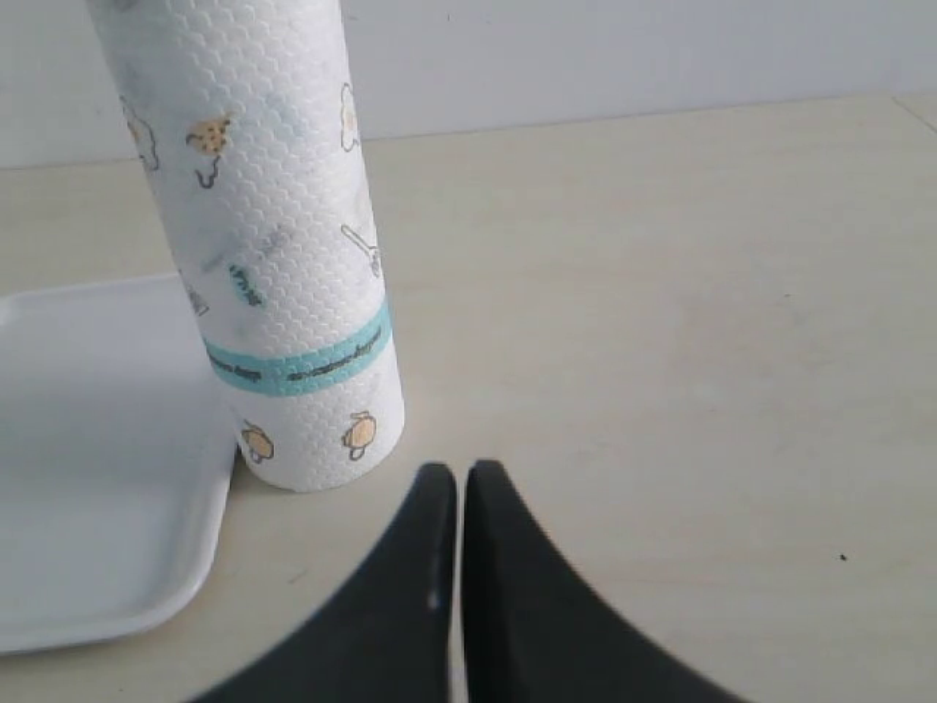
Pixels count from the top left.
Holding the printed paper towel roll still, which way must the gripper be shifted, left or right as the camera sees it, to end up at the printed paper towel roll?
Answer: left
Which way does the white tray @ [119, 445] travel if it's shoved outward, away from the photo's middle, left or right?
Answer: left
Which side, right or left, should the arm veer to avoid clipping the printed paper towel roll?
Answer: right
